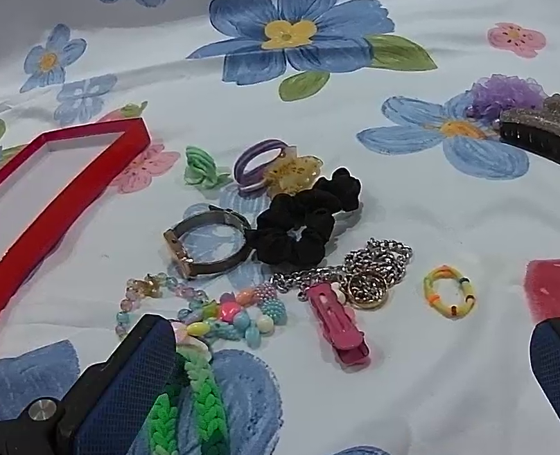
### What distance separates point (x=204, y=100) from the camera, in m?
Around 0.475 m

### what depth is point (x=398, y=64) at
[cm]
Around 46.7 cm

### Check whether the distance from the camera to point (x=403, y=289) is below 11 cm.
No

